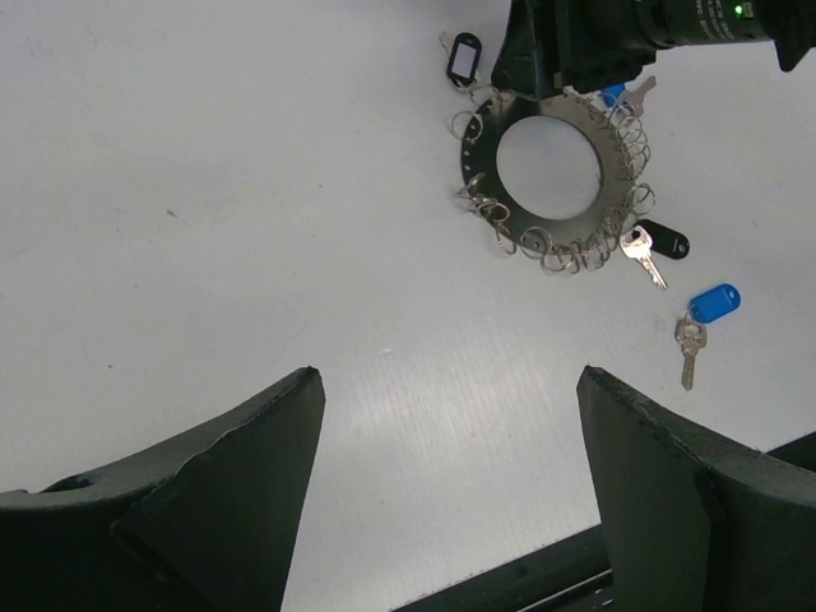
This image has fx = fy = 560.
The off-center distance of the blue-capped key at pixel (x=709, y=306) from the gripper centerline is 19 cm to the right.
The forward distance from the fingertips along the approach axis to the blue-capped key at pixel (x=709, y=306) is 19 cm.
